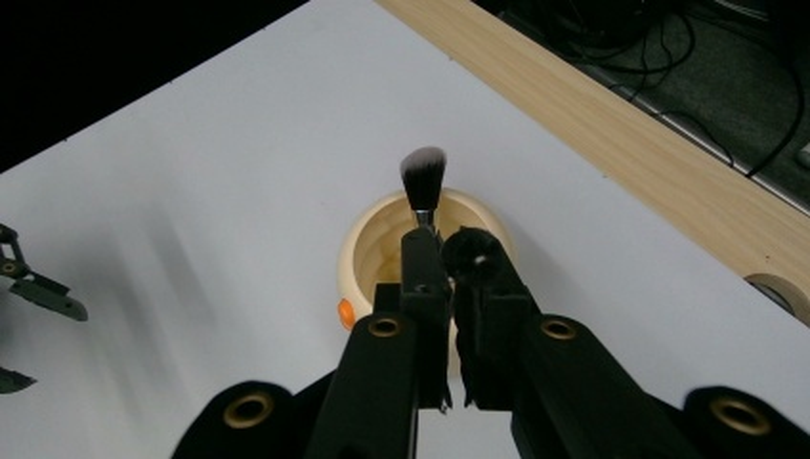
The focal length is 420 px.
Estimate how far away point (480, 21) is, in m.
0.493
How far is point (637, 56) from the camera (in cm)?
140.5
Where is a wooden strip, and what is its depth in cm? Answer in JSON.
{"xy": [730, 215], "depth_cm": 34.5}
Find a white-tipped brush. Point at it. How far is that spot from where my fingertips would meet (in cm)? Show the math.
Where the fingertips would meet: at (437, 253), depth: about 11.2 cm
White-tipped brush: at (423, 165), depth: about 22.3 cm
Ahead = object depth - fingertip depth = 22.3 - 11.2 = 11.1 cm
Right of the fingertips: about 0.1 cm
Down from the fingertips: about -4.1 cm
Straight-line distance = sqrt(ahead^2 + right^2 + down^2) = sqrt(11.1^2 + 0.1^2 + (-4.1)^2) = 11.8 cm
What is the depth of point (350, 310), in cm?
22.2
